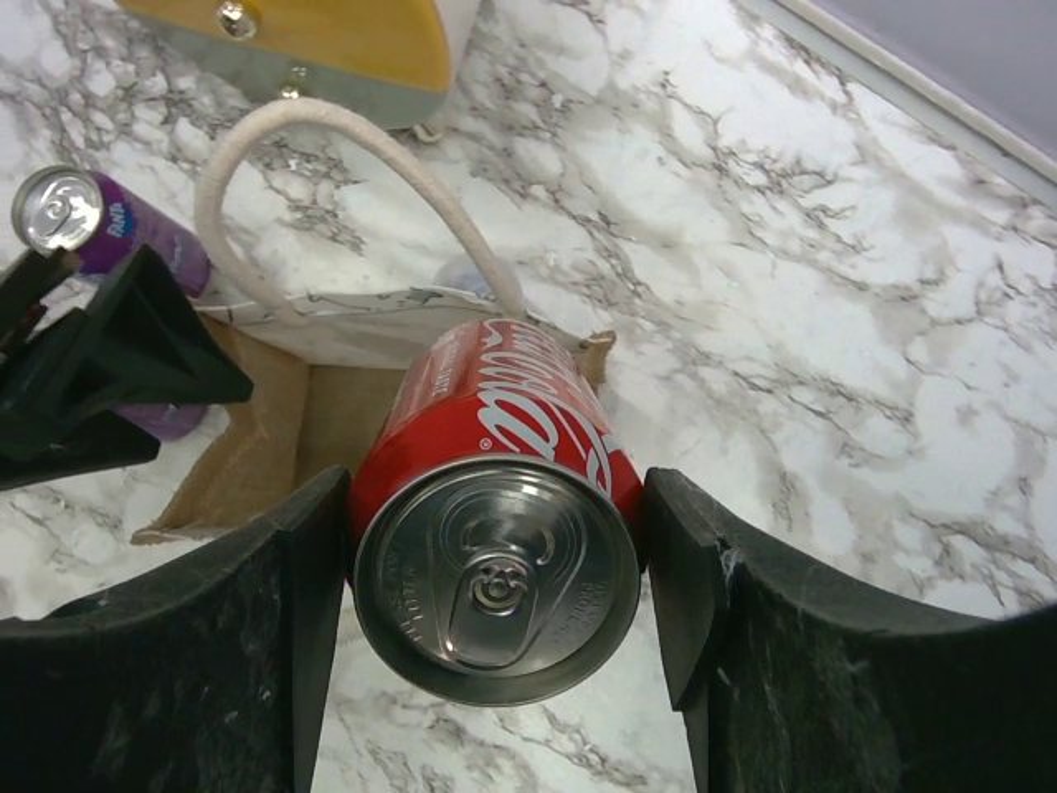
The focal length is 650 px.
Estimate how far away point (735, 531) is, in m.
0.103
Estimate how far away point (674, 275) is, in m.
0.465
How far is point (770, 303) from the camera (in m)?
0.460
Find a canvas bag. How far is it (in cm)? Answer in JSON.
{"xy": [324, 370], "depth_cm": 46.4}
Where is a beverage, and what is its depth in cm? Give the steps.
Position in the image: (497, 491)
Edges: (350, 512), (636, 512)
Apparent size = 636 − 350 = 286 px
Actual size ≈ 5.6 cm
Depth = focal length × actual size / apparent size = 650 × 5.6 / 286 = 12.7 cm
